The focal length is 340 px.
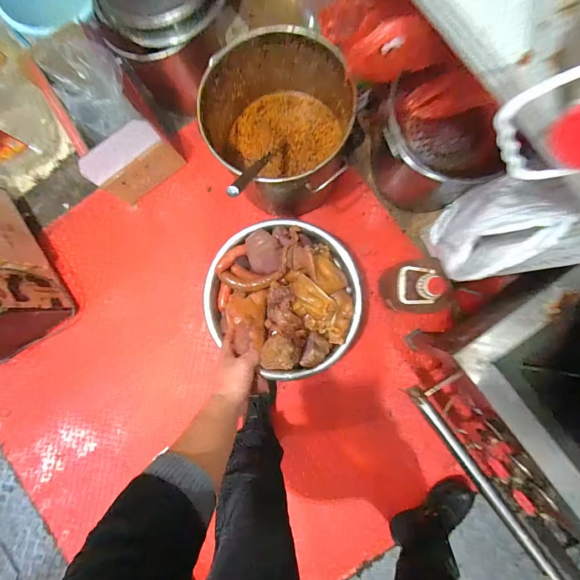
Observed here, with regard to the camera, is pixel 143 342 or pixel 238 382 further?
pixel 143 342

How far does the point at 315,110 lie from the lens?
95.1 centimetres

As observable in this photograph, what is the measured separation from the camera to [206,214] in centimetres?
113.1

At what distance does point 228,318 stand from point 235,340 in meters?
0.067

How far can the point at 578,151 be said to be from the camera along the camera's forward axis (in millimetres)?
346

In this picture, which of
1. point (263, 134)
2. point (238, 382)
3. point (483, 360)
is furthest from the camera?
point (263, 134)

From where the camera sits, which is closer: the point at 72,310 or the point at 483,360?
the point at 483,360

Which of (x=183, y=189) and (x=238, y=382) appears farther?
(x=183, y=189)

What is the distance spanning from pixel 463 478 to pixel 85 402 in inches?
48.22

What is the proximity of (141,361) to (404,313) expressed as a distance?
2.945 ft

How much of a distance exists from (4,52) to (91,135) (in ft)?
1.481

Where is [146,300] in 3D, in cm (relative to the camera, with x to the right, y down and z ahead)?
(-49.2, 3.5, 116.8)

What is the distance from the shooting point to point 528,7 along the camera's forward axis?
1.466ft

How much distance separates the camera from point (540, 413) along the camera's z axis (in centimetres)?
67.8

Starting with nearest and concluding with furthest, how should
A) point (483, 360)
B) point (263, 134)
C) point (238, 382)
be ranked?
1. point (238, 382)
2. point (483, 360)
3. point (263, 134)

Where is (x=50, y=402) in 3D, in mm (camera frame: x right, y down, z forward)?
(-813, 382, 1152)

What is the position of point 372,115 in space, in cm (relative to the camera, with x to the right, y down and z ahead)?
(24.2, -51.3, 100.1)

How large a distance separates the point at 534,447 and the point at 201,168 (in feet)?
3.694

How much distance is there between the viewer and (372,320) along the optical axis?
1.084 meters

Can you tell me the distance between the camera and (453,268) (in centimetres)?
59.0

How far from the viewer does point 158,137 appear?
3.062 ft

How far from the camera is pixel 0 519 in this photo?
1133 millimetres

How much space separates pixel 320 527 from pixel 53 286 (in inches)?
44.87
